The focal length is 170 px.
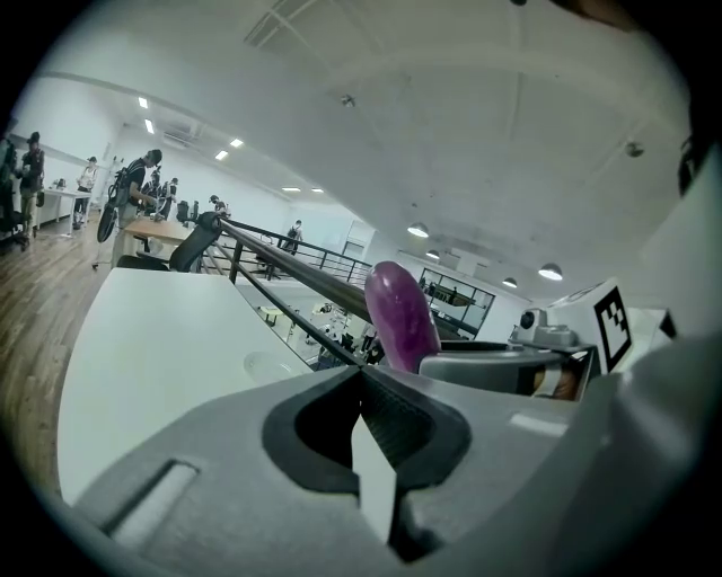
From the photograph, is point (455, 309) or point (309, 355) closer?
point (309, 355)

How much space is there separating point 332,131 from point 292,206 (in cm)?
345.1

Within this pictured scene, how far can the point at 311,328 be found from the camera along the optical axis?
45.0 cm

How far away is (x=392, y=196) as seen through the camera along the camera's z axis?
110.88 inches

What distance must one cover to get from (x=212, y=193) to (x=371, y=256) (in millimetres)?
3945

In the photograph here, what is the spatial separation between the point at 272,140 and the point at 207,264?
50.21 inches

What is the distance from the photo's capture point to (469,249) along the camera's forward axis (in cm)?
378.8

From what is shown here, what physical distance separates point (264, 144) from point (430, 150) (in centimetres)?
175.2

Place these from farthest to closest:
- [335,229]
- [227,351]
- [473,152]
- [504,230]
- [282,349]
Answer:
[335,229] → [504,230] → [473,152] → [282,349] → [227,351]

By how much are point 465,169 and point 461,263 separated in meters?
2.33

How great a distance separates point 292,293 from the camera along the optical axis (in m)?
2.17

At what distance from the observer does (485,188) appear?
69.61 inches

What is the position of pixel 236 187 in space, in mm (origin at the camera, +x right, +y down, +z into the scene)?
(-2895, -2307, 3112)

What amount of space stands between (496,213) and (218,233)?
3.33 meters

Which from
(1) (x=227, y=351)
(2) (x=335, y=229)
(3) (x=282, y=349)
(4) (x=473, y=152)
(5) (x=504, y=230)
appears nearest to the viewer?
(1) (x=227, y=351)

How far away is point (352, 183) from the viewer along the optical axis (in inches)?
85.72

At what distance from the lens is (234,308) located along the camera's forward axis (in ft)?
1.32

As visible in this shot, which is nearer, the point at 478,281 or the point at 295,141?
the point at 295,141

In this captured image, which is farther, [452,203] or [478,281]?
[478,281]

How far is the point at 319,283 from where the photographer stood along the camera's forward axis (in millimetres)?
421

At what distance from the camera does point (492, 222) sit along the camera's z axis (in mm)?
2437

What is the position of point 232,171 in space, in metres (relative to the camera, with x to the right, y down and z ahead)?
(-2.869, -2.581, 2.854)

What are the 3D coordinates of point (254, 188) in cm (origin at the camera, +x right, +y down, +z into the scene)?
(-259.7, -239.3, 342.7)
